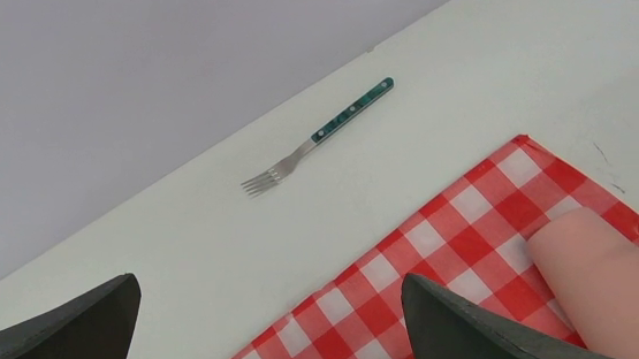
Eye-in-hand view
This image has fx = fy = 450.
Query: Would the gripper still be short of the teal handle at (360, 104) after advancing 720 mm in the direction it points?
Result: no
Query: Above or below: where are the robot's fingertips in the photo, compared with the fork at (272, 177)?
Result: below
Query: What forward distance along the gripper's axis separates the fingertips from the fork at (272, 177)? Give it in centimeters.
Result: about 31.9 cm
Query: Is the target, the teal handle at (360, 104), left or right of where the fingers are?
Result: right
